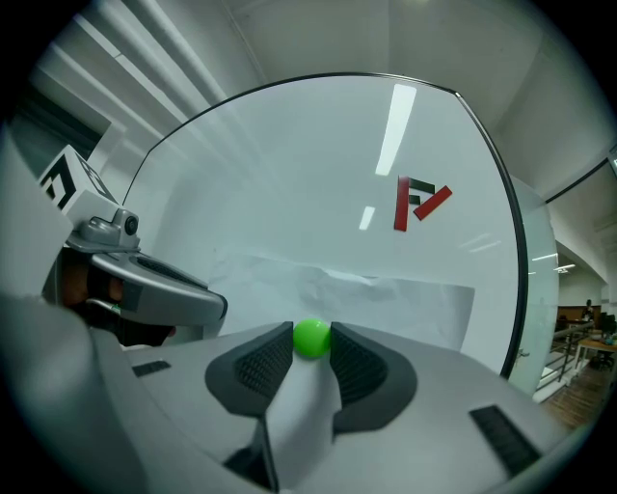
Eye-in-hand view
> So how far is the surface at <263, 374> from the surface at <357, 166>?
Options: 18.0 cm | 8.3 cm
18.0 cm
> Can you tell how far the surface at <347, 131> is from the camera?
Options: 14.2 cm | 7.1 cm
14.2 cm
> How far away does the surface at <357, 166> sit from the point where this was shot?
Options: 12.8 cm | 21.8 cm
12.8 cm
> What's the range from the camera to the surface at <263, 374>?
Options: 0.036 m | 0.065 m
0.065 m
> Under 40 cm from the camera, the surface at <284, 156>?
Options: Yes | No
Yes
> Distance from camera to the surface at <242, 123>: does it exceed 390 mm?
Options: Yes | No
No
